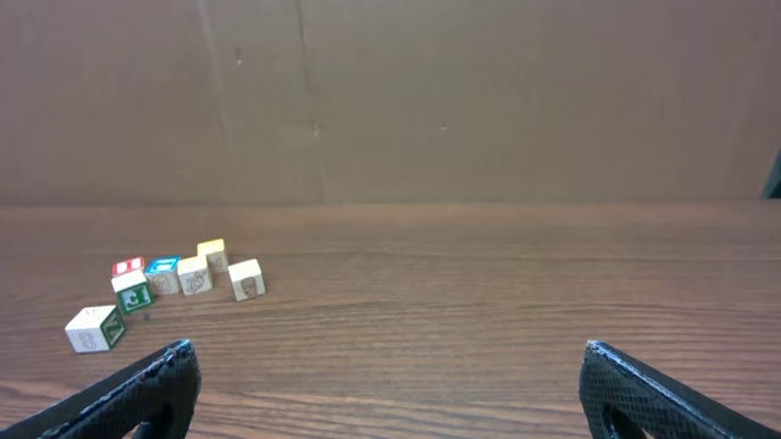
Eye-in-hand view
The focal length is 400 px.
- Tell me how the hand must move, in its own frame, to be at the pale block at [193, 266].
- Move 21.6 centimetres left, 15.9 centimetres down and 30.1 centimetres forward.
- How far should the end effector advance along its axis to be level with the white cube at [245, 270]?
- About 28.9 centimetres along the axis.
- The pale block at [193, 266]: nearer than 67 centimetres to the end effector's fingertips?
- Yes.
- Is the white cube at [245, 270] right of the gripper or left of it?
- Left, as far as I can tell.
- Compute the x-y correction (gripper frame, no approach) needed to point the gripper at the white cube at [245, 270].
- It's 15.3 centimetres left and 15.6 centimetres down.
